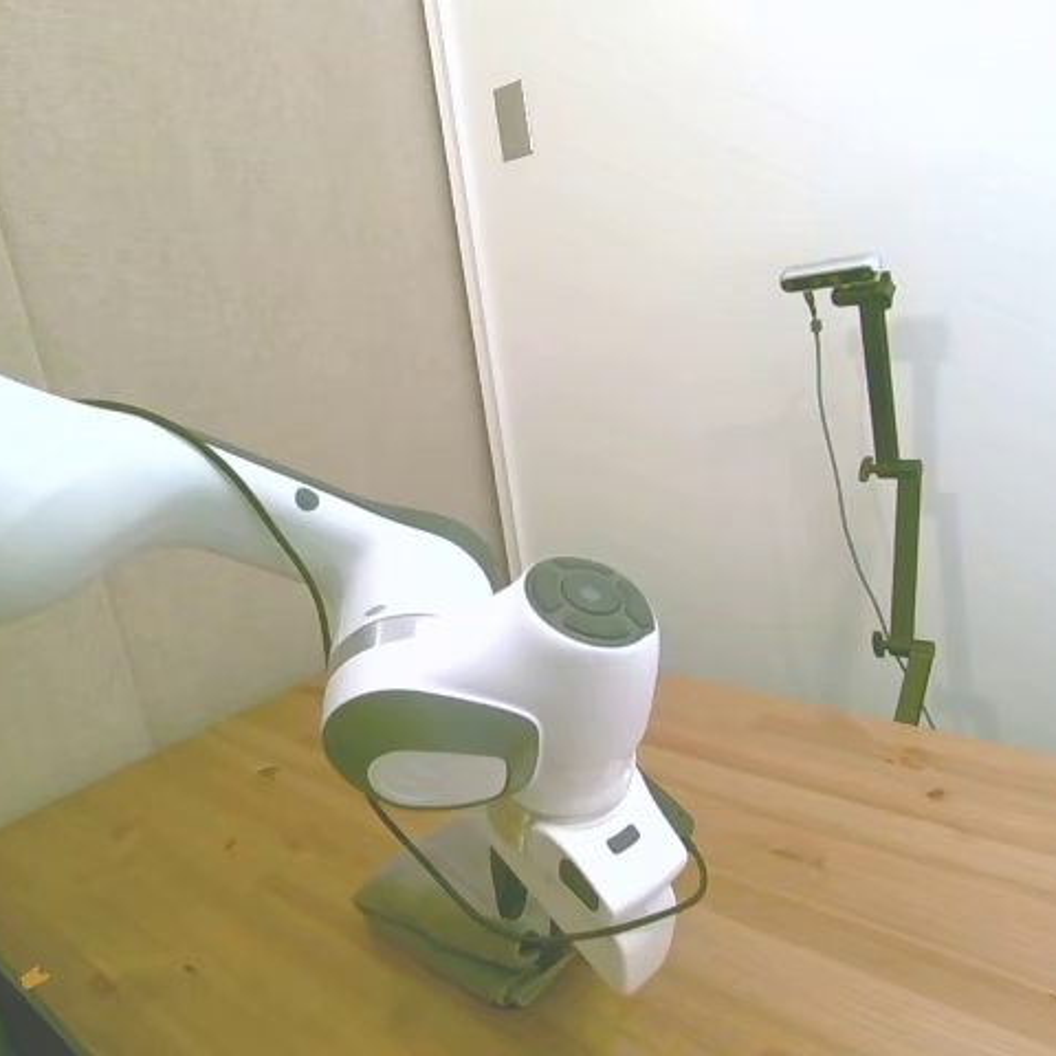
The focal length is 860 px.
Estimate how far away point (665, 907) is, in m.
0.502
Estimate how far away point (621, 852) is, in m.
0.487
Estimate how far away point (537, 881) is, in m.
0.560
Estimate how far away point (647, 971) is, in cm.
51.3
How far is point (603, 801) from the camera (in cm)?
48.4
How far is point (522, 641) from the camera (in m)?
0.420
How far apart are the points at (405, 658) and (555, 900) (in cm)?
22.5
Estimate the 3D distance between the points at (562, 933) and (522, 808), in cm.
14.3
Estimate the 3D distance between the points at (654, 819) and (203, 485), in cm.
31.3
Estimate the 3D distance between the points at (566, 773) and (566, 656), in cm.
8.5
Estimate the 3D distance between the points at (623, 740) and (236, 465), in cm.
25.1
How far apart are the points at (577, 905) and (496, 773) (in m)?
0.149
